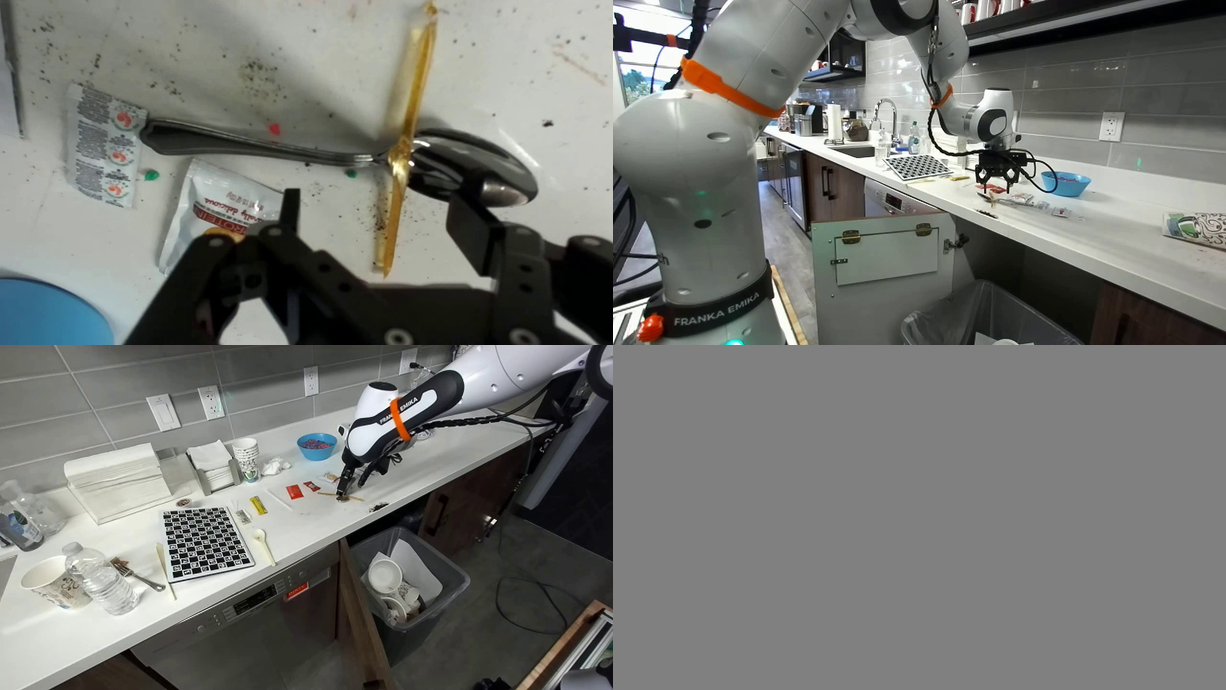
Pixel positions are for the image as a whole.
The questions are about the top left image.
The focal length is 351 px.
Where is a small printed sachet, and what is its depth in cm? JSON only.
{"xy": [106, 145], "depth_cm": 19.0}
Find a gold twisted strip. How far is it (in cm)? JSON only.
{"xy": [400, 166], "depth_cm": 17.4}
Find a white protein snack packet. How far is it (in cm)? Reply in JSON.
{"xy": [225, 201], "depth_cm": 20.2}
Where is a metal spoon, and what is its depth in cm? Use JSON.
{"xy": [479, 157], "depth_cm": 15.7}
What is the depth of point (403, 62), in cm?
15.2
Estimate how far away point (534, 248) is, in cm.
11.0
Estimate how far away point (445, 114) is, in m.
0.165
